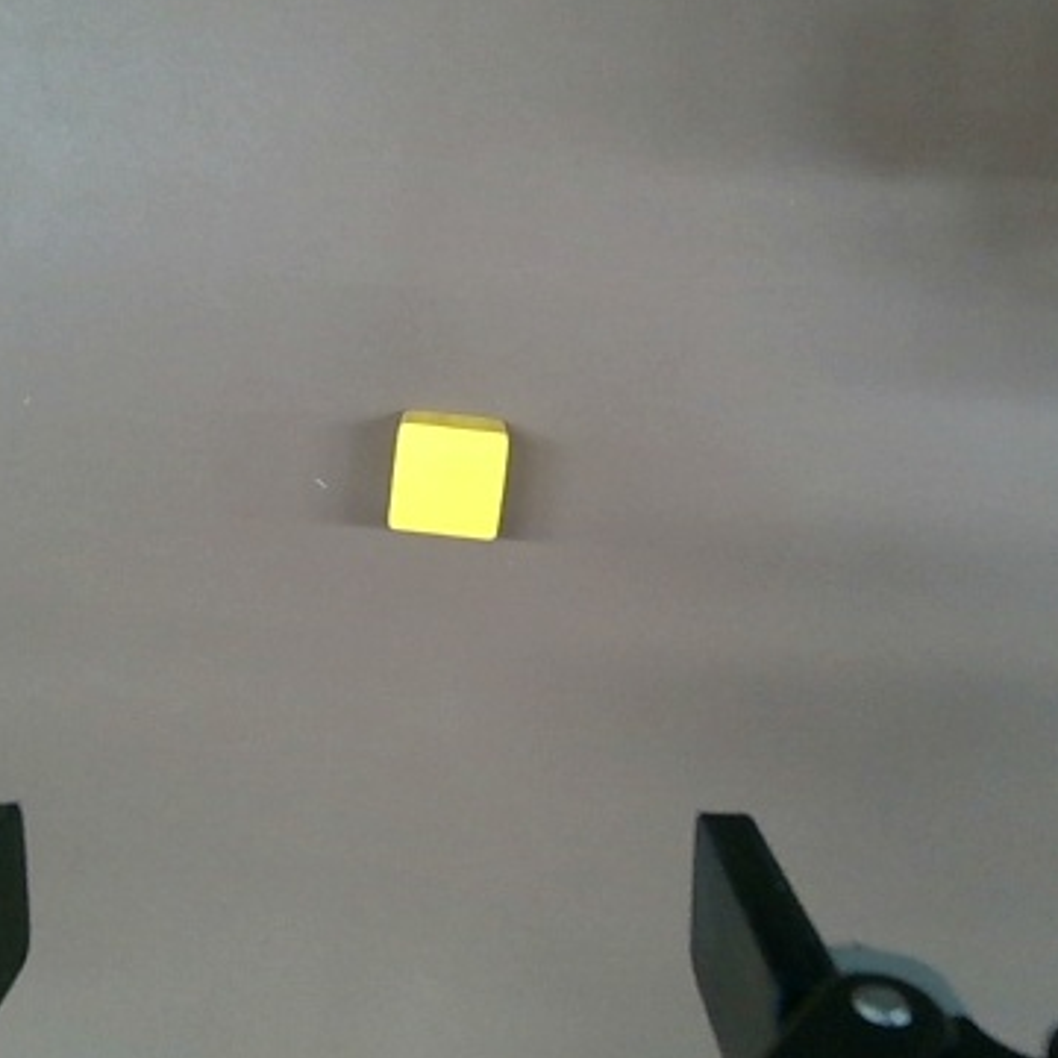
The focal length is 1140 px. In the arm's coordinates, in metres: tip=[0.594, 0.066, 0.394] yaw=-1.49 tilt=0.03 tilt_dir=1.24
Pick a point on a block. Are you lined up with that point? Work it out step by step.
Block: pixel (451, 477)
Spot straight below the gripper: (432, 480)
Error right in the picture ≈ 0.008 m
Error up in the picture ≈ 0.000 m
Picture right, in the arm's axes = (cos(yaw), sin(yaw)) = (cos(-1.49), sin(-1.49)) = (0.081, -0.997)
Picture up, in the arm's axes = (-sin(yaw), cos(yaw)) = (0.997, 0.081)
Move = error right × picture right + error up × picture up = 0.008 × (0.081, -0.997) + 0.000 × (0.997, 0.081) = (0.001, -0.008) m
New position = tip + move = (0.594, 0.066) + (0.001, -0.008) = (0.595, 0.058) m
Distance to move = √(0.001² + (-0.008)²) = 0.008 m
Lined up (within 0.02 m)? 0.008 < 0.02, so yes
